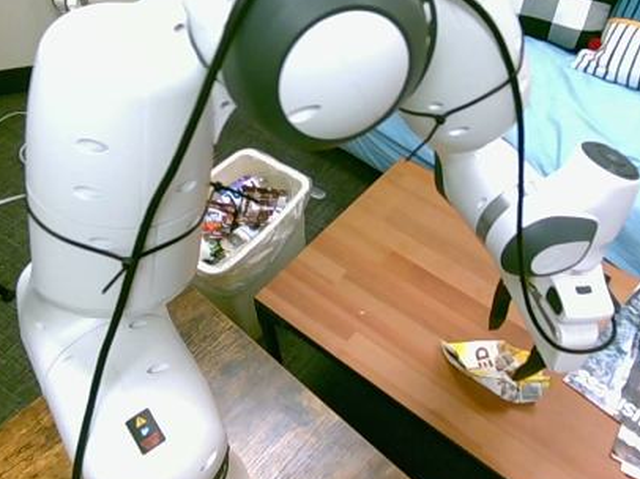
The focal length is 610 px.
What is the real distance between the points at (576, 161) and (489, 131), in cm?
21.2
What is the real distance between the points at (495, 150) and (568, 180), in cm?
8.4
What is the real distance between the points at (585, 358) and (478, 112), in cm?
40.9
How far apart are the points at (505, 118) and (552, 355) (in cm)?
37.8
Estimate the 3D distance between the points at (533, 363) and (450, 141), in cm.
43.0
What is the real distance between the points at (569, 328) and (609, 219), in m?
0.133
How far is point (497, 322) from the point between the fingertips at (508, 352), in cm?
4.4
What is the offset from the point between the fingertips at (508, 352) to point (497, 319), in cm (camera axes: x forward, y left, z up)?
1.4, 1.2, 4.3
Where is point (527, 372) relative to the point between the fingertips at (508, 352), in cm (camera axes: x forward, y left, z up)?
-5.8, -0.9, -1.2
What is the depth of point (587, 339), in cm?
68.5
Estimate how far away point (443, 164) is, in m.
0.669
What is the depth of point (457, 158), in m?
0.660
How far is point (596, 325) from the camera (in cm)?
68.8
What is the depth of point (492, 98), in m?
0.427
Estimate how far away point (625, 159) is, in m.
0.628
